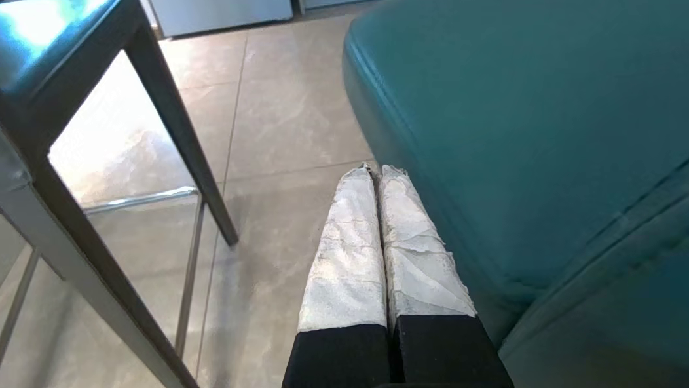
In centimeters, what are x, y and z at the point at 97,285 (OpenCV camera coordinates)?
(-26.6, 9.8, 44.6)

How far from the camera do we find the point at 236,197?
3.865 feet

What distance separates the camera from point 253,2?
199.8 centimetres

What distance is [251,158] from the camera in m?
1.311

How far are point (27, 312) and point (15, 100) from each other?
0.811 m

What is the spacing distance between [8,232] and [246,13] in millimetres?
1415

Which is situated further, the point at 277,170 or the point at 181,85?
the point at 181,85

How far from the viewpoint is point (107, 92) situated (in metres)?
1.762

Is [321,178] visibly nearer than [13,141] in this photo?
No

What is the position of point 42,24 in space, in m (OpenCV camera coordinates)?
(-0.366, -0.205, 0.507)

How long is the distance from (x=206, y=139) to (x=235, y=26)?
0.963 metres

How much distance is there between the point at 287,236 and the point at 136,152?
699mm

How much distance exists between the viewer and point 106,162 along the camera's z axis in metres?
1.373

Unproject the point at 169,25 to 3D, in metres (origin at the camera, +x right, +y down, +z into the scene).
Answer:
(-0.827, -0.795, 2.004)

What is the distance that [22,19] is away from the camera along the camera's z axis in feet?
1.764

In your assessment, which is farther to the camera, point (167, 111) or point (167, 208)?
point (167, 208)

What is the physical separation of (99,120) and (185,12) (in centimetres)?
71.5

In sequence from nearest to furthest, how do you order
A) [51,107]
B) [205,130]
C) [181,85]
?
[51,107], [205,130], [181,85]

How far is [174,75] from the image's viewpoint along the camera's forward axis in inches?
71.65

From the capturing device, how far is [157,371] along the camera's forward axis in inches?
22.46

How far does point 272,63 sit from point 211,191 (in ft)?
3.404

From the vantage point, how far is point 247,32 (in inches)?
82.50

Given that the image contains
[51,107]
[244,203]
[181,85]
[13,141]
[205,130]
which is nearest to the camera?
[13,141]
